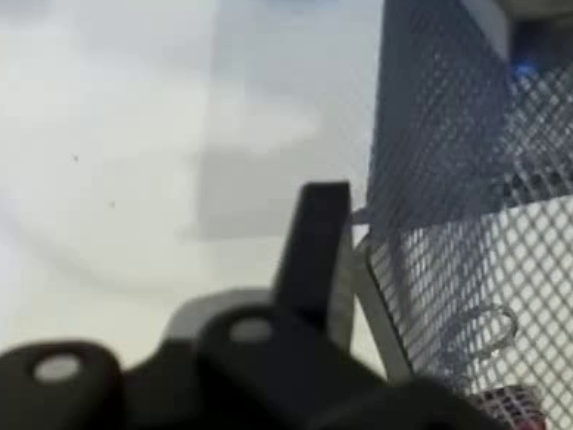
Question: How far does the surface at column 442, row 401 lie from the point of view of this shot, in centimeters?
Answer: approx. 9.7 centimeters

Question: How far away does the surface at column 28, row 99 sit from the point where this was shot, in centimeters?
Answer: approx. 23.2 centimeters

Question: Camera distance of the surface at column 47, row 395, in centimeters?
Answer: approx. 10.9 centimeters

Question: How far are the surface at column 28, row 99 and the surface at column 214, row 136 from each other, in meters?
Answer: approx. 0.041 meters

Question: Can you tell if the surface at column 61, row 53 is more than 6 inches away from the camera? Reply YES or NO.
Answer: YES

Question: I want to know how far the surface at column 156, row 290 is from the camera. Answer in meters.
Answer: approx. 0.286 meters

